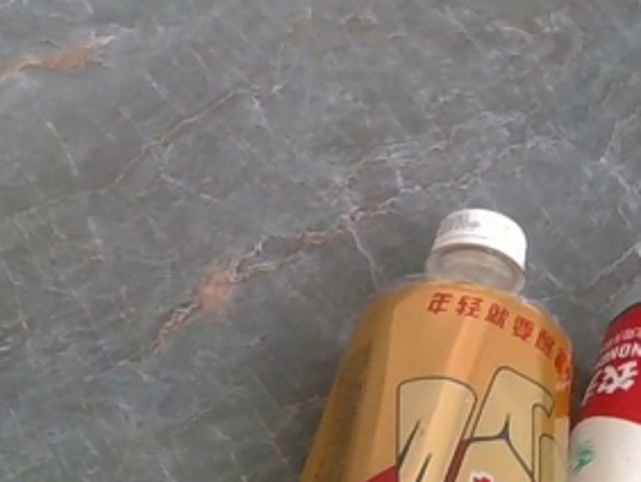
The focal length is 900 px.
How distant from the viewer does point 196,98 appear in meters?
0.327

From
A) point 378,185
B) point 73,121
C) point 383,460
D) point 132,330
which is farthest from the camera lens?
point 378,185

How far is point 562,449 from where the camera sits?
0.829ft

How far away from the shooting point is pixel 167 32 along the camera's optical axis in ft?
1.103

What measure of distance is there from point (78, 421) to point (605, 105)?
0.968ft

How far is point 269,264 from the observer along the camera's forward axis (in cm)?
30.7

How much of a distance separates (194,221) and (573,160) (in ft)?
0.613

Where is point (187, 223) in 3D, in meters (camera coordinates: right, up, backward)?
(-0.045, 0.006, -0.300)

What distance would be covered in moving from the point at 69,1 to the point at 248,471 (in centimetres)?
18.1

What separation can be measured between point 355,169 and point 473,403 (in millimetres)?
131

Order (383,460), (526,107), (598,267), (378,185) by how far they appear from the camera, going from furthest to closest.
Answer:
1. (526,107)
2. (598,267)
3. (378,185)
4. (383,460)

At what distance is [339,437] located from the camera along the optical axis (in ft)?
0.804

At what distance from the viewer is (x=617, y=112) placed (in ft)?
1.423

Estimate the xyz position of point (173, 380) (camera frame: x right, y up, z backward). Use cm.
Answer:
(-4.5, -4.2, -27.2)

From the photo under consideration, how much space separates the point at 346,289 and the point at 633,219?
15.5 centimetres

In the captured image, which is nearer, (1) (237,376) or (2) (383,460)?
(2) (383,460)

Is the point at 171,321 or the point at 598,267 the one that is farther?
the point at 598,267

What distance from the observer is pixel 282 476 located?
27.3cm

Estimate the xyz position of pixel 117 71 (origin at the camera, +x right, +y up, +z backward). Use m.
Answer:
(-0.074, 0.062, -0.317)

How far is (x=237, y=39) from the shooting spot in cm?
35.0

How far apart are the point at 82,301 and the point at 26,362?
0.086 ft

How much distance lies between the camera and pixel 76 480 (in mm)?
245

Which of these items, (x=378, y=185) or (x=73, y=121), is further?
(x=378, y=185)
